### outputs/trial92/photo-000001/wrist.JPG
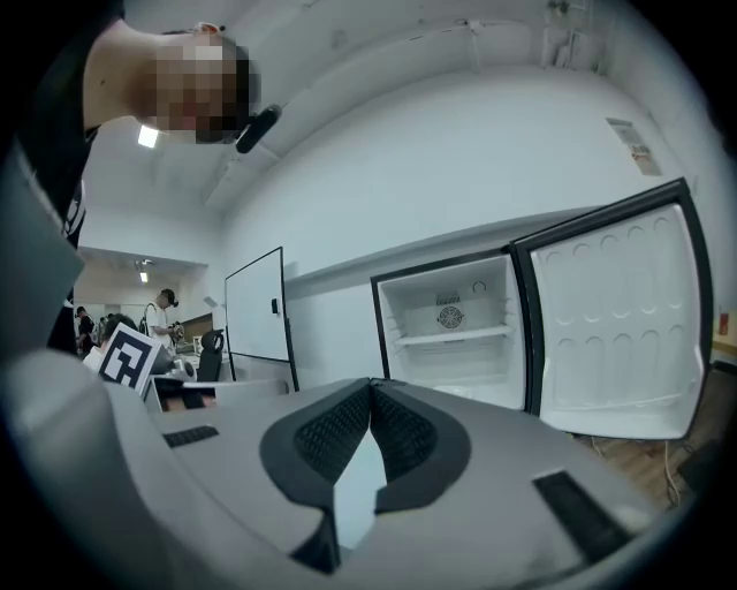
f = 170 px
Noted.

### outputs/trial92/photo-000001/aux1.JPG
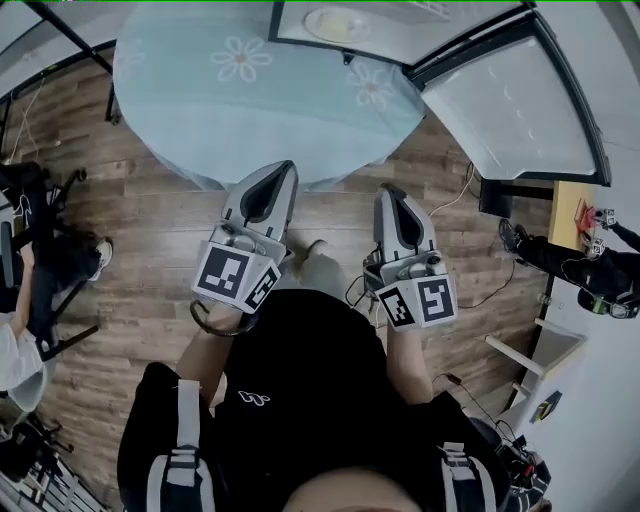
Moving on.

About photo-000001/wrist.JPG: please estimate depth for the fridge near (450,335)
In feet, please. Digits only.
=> 1.6
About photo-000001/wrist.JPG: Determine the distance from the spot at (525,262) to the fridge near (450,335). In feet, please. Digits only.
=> 1.0
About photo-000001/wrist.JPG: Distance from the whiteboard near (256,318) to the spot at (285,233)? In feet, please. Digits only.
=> 2.8
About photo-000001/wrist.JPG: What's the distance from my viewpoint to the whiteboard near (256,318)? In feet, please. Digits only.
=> 4.7
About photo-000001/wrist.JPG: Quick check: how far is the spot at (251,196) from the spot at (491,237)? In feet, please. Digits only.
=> 9.6
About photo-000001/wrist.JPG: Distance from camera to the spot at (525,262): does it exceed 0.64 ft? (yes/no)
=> yes
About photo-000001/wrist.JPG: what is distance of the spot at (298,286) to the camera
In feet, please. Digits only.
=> 5.4
